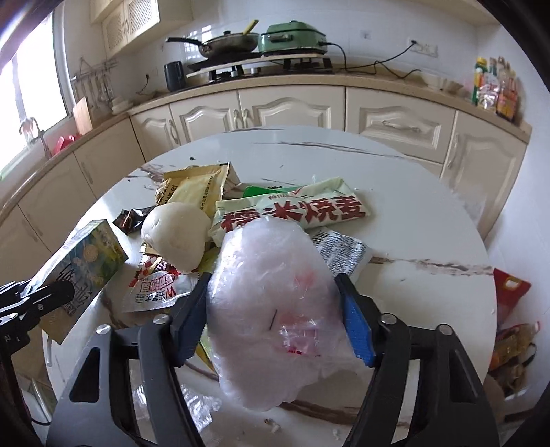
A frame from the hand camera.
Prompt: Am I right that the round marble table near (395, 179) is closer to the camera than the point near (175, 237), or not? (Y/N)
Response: N.

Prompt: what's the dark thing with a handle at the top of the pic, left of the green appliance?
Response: a frying pan

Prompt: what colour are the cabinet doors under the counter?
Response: They're cream / off-white.

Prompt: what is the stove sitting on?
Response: The stove is on the kitchen counter along the back wall.

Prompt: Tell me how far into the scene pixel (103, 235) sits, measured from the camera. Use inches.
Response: 5.4 inches.

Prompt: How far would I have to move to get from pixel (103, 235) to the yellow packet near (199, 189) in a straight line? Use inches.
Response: 4.0 inches.

